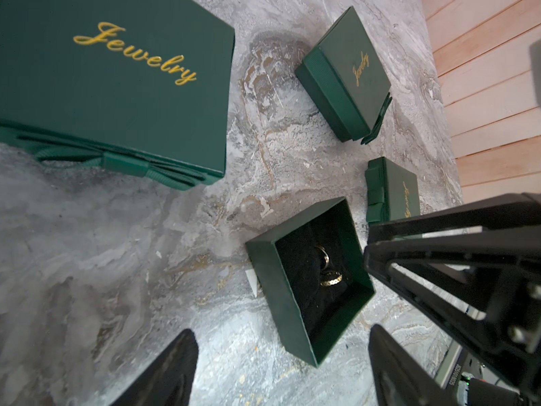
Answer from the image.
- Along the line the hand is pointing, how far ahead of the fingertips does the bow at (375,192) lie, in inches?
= 7
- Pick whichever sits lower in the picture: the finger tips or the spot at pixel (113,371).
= the spot at pixel (113,371)
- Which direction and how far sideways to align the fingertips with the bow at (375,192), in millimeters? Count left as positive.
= -102
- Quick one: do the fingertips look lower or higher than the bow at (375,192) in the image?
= lower
